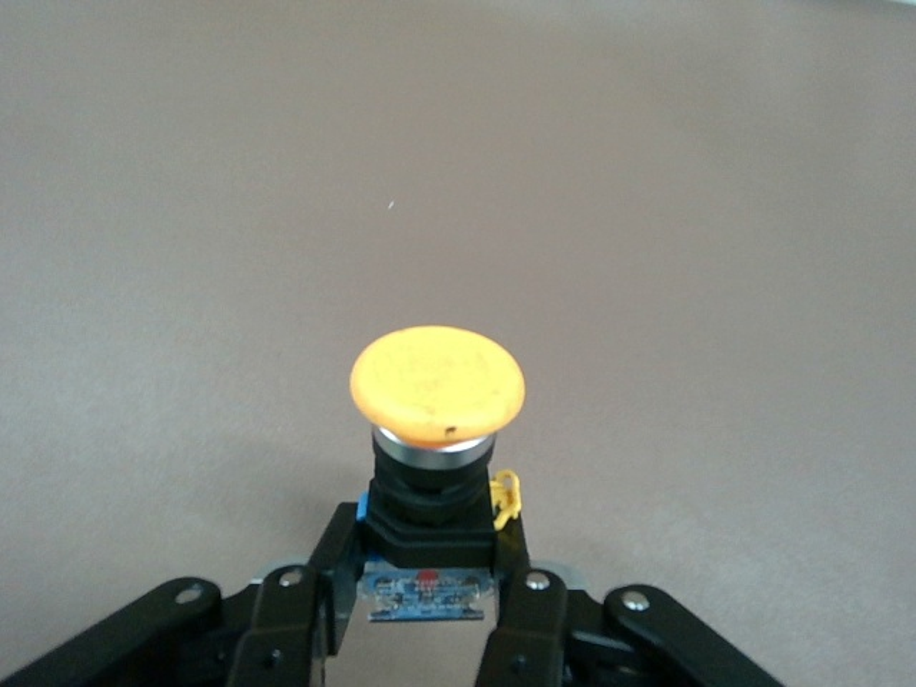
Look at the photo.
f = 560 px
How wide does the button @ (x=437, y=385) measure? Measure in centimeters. ~3.7 centimeters
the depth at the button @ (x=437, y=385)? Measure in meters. ~0.117 meters
